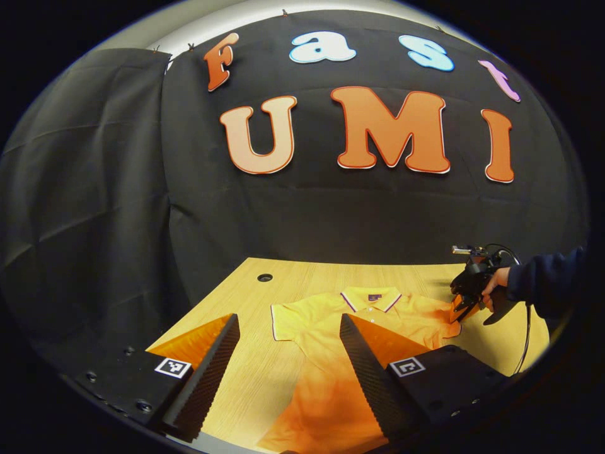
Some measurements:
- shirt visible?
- yes
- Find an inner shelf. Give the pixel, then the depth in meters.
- I don't see the inner shelf anywhere in the frame.
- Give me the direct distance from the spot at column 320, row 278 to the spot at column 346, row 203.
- About 0.310 meters apart.
